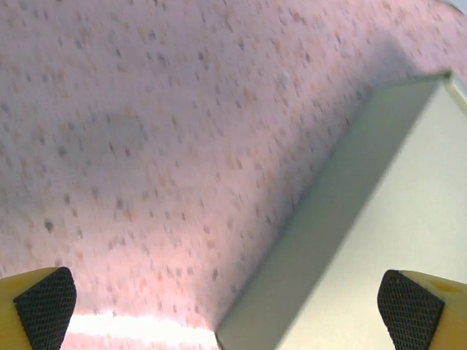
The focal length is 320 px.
<question>In which direction and by how much should the end effector translate sideways to align with the box seen at (395,201)? A rough figure will do.</question>
<answer>7 centimeters to the right</answer>
<question>Compute the distance along the gripper's forward axis from the finger tips to the box seen at (395,201). A rough figure will do.</question>
<answer>around 4 centimeters</answer>
